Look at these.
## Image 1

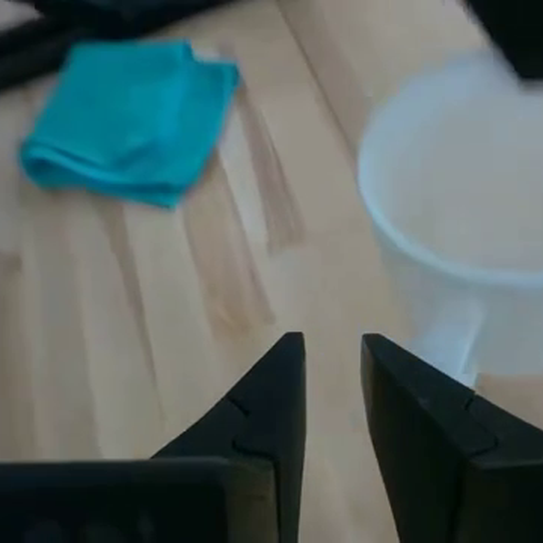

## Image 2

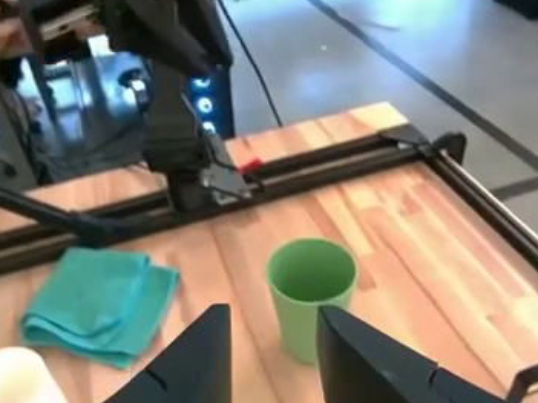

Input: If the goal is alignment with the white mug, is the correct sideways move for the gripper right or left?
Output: left
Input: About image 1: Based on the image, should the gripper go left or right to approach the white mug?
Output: right
